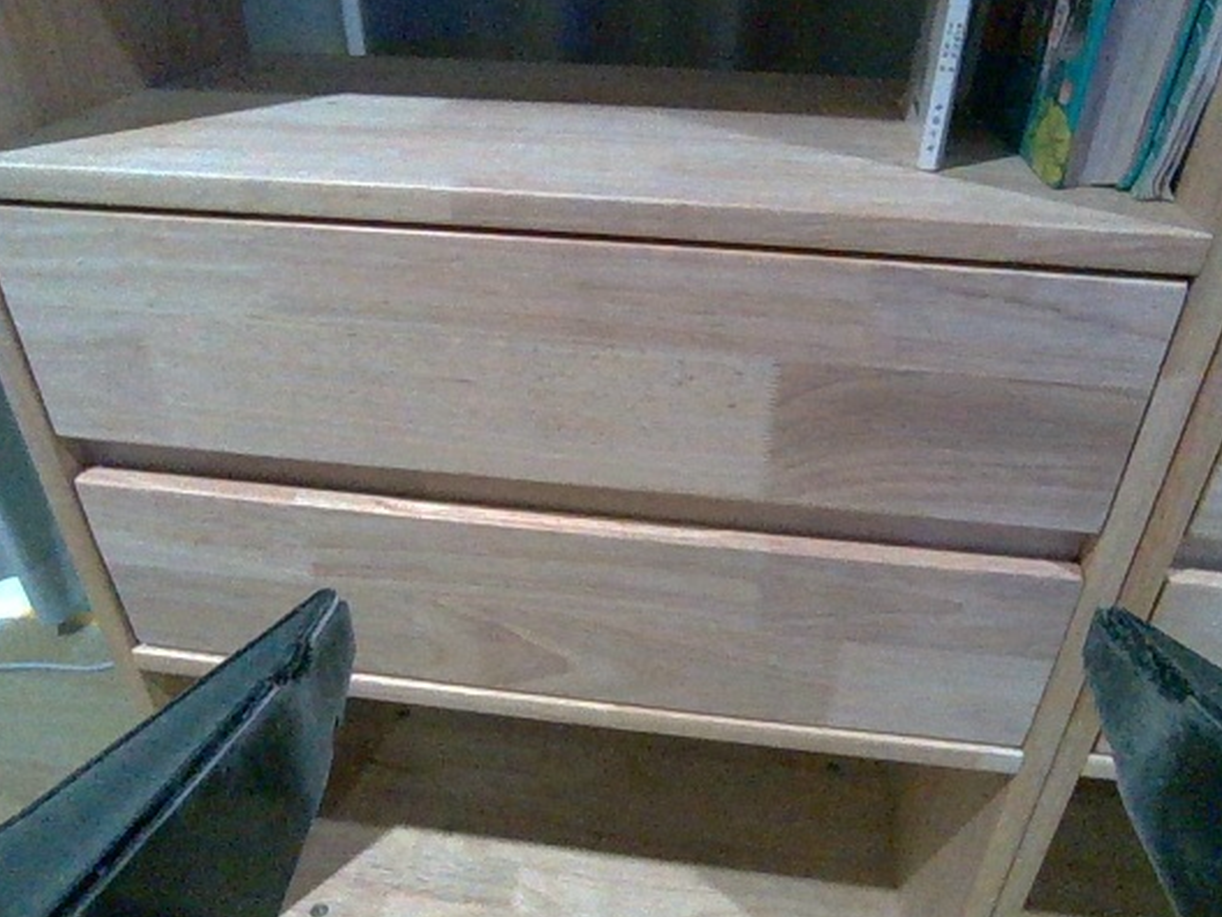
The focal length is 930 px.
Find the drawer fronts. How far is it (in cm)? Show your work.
Pixel: (565, 369)
Edge pixels: (24, 344), (1139, 420)
Size in the image = √((1139 - 24)² + (420 - 344)²) = 1118 px
Physical size ≈ 54.2 cm
Depth = focal length × physical size / size in the image = 930 × 54.2 / 1118 = 45.1 cm
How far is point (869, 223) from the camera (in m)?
0.38
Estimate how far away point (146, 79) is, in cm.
57.4
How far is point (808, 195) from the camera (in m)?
0.40
